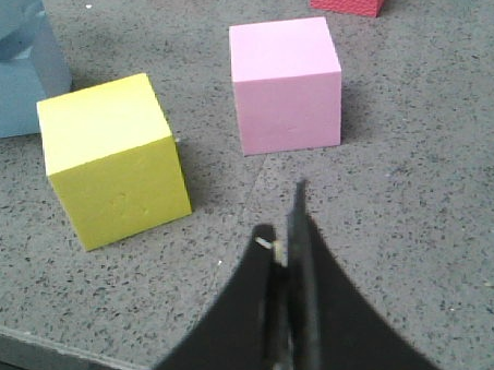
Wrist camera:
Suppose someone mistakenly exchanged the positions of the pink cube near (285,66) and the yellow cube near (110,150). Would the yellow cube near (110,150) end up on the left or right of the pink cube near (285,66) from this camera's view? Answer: right
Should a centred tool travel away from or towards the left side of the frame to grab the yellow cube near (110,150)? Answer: towards
